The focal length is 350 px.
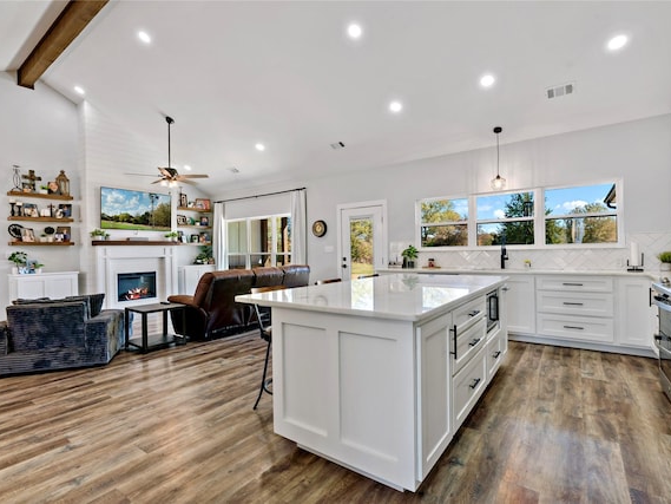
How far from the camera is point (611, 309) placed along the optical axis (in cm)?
401

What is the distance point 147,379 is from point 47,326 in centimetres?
122

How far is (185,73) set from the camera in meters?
5.02

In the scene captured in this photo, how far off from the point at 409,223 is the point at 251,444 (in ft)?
14.8

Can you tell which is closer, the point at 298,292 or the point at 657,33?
the point at 298,292

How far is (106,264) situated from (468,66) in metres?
7.03

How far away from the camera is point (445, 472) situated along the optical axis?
1901 millimetres

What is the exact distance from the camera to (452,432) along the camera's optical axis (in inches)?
79.1

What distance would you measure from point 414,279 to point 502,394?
1.17m

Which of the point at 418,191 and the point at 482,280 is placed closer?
the point at 482,280

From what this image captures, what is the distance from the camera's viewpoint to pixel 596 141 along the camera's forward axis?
450cm

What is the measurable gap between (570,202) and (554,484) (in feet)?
13.2

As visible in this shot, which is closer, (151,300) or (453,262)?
(453,262)

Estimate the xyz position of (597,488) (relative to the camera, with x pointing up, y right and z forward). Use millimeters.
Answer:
(-1169, 1296, 1784)

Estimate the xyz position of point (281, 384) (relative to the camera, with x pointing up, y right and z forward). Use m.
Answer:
(-0.79, -0.33, 2.12)

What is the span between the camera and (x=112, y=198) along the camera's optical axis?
7135mm

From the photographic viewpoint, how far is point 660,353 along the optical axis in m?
2.94

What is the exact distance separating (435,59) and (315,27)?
4.41 ft

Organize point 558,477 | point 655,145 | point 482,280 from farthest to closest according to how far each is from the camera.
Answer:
point 655,145 → point 482,280 → point 558,477

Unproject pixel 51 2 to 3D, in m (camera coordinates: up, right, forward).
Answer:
(3.13, -3.57, 4.37)

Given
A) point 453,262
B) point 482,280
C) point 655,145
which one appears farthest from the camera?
point 453,262

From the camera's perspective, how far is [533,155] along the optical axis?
193 inches

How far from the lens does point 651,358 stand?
389cm
